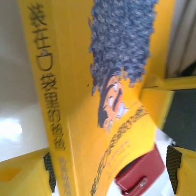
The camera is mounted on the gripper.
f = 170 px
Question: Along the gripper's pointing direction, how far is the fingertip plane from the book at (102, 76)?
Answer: About 3.0 cm along the axis.

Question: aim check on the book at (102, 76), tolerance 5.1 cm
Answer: Yes.

